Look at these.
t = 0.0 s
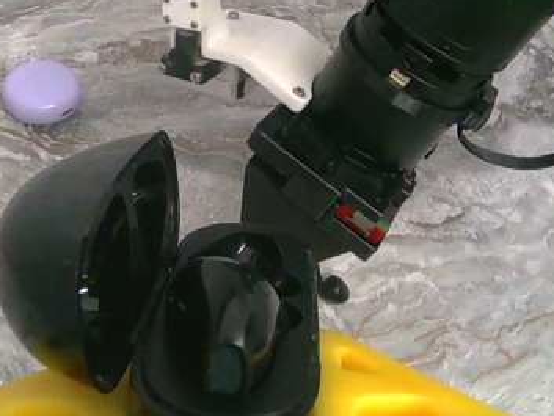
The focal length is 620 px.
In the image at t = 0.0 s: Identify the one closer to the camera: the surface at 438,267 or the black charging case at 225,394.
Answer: The black charging case at 225,394.
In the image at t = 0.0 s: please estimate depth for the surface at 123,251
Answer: 7.5cm.
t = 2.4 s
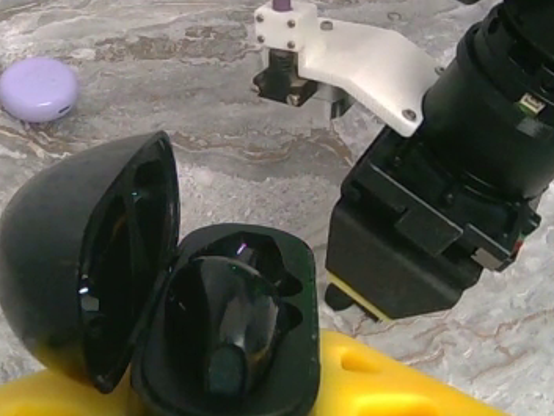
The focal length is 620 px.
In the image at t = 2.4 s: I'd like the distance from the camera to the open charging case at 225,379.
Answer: 6.3cm.
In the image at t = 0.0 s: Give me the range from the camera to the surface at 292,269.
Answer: 8.6cm.
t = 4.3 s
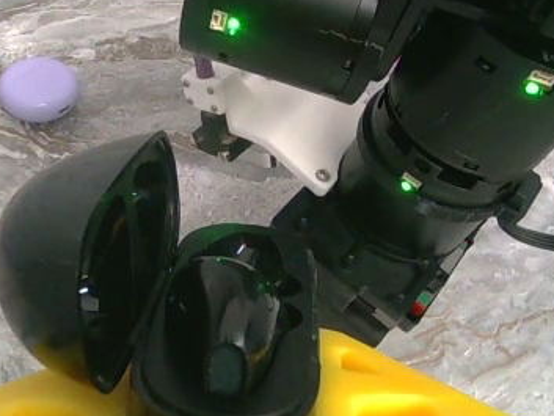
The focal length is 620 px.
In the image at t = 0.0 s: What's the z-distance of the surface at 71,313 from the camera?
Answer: 6.6cm.
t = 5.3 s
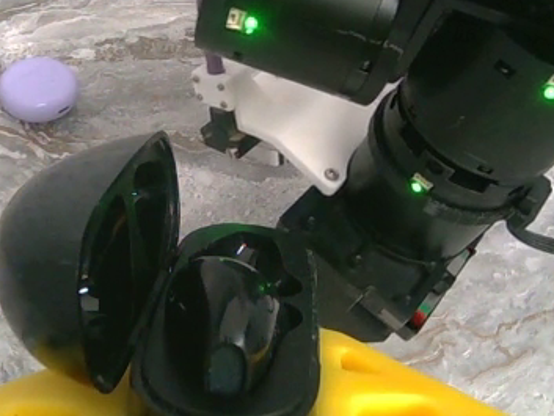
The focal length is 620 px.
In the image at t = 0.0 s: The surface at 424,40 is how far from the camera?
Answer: 21.7cm.
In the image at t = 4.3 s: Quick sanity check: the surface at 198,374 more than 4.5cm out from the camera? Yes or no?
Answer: Yes.
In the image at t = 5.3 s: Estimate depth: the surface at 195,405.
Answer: 6.1cm.
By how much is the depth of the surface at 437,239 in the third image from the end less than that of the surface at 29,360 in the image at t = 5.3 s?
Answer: 5.2cm.
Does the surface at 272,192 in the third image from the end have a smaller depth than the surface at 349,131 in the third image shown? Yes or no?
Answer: No.
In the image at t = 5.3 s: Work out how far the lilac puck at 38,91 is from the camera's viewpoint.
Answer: 36.2cm.
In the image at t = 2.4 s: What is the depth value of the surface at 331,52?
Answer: 25.2cm.
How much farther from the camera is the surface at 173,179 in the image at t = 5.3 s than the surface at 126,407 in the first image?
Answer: 3.0cm.
